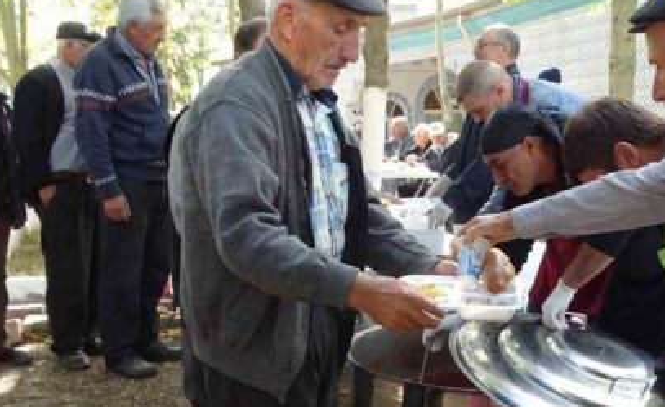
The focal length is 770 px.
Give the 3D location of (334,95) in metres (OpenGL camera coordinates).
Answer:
(0.01, 0.31, -2.22)

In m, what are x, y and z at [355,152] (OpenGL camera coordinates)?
(0.07, 0.15, -2.26)

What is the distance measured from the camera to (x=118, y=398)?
14.9 ft

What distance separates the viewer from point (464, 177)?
4.52 metres

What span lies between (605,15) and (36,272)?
25.6 feet

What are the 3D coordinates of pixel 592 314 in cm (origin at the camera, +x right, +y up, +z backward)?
(94, -40, -275)

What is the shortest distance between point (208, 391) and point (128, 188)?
105 inches

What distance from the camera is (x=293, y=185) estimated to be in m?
1.99

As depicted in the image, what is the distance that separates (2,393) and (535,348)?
11.7ft

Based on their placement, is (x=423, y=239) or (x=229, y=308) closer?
(x=229, y=308)

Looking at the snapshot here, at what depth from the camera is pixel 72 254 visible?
4989mm

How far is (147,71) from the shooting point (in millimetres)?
4644

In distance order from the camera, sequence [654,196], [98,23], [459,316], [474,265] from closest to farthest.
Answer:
[654,196], [459,316], [474,265], [98,23]

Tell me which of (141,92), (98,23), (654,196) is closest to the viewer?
(654,196)

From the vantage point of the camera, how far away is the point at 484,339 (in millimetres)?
2172

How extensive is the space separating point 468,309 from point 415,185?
8.38 metres

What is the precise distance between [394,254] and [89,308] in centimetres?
336

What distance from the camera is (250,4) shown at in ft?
15.6

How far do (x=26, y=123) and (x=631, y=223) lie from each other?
13.0 feet

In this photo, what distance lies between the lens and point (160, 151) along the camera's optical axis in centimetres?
468

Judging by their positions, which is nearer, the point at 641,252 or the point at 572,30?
the point at 641,252

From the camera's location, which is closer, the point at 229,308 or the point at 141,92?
the point at 229,308

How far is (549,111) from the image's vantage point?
11.5 ft
